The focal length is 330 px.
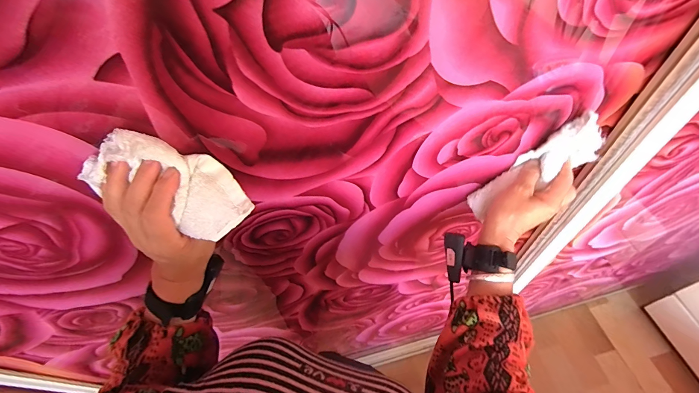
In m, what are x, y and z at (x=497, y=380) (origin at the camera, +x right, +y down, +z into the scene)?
(0.164, 0.204, 0.366)

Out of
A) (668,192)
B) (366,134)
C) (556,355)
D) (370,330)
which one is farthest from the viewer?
(556,355)

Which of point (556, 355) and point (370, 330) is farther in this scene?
point (556, 355)

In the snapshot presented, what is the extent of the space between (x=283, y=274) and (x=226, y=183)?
0.292 m

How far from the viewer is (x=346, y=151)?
1.230 feet

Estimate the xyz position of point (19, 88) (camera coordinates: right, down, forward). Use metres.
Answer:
(-0.232, -0.076, 0.233)

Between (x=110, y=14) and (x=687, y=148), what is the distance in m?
0.725

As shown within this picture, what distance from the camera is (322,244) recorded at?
52.8 centimetres

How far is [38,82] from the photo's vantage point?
9.21 inches

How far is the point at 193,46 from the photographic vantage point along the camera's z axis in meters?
0.241

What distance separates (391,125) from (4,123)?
33.1 cm

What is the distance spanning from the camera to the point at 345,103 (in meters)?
0.323

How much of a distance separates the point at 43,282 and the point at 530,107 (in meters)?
0.655

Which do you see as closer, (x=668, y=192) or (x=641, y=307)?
(x=668, y=192)

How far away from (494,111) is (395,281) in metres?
0.468

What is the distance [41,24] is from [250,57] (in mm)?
128

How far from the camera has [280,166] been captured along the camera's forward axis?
367 mm

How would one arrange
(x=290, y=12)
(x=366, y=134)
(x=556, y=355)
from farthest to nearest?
(x=556, y=355), (x=366, y=134), (x=290, y=12)

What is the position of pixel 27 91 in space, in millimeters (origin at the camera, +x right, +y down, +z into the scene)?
(-230, -75, 236)

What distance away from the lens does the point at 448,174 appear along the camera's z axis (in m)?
0.463

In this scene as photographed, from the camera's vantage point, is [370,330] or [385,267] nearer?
[385,267]

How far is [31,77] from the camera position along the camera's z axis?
229 millimetres

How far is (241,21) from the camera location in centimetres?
24.1
